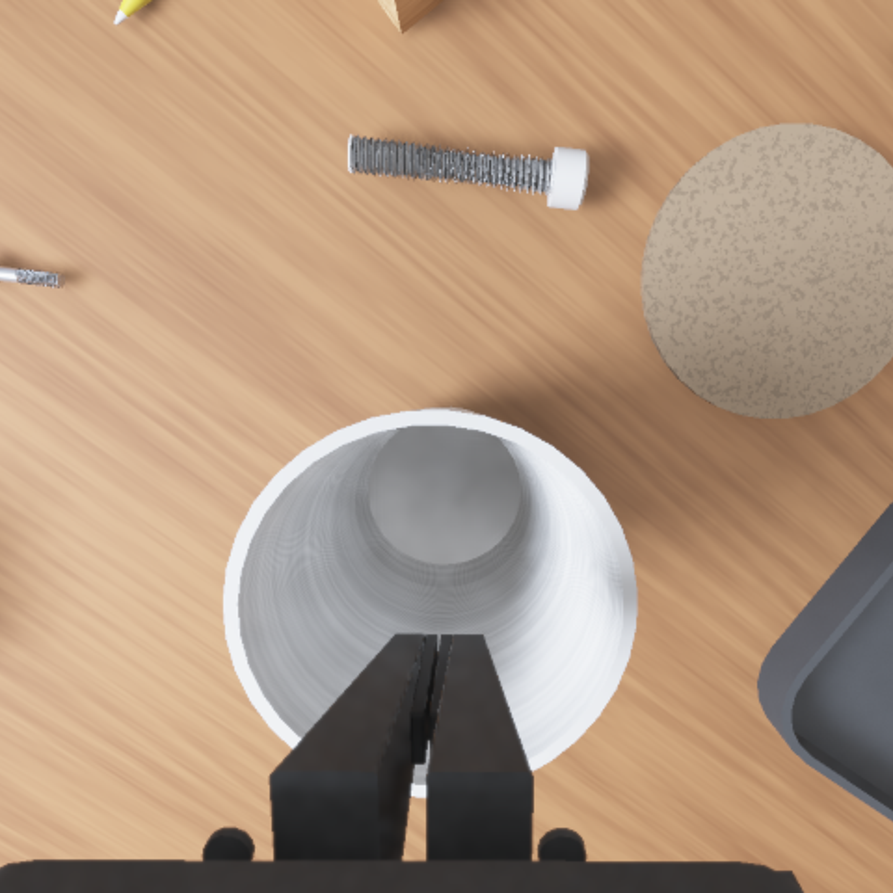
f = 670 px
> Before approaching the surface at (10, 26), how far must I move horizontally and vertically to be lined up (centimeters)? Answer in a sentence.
The end effector points straight at the surface at (10, 26) after shifting 14.2 cm to the left and 15.6 cm up.
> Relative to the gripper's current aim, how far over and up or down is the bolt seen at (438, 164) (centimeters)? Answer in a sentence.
You point straight at the bolt seen at (438, 164) after moving 0.6 cm to the left and 11.3 cm up.
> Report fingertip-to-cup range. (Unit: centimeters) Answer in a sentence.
Measured at the fingertips, my distance to the cup is 11.4 cm.
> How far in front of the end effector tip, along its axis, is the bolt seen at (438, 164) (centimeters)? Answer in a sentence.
For the fingertips to be even with the bolt seen at (438, 164), the arm must advance 10.6 cm.
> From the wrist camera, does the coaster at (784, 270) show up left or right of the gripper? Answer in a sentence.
The side of the gripper that the coaster is on is the right.
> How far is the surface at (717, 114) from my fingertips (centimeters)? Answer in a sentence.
Measured at the fingertips, my distance to the surface at (717, 114) is 20.1 cm.
